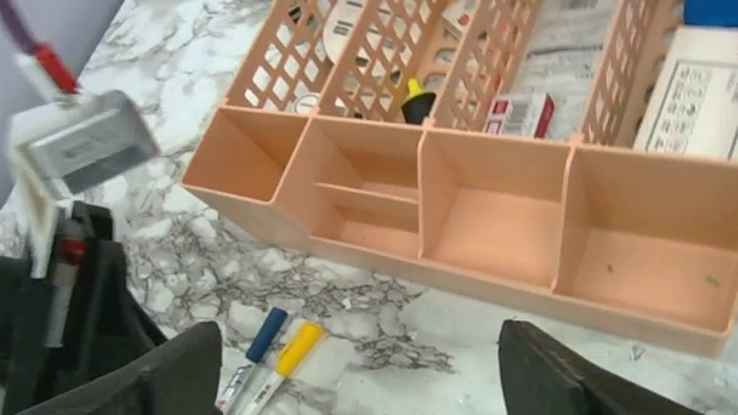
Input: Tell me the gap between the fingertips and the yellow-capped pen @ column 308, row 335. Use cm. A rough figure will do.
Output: 24
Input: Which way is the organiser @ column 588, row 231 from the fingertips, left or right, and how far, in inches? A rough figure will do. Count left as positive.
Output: -5
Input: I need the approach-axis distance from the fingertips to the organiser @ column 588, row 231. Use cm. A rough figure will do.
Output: 14
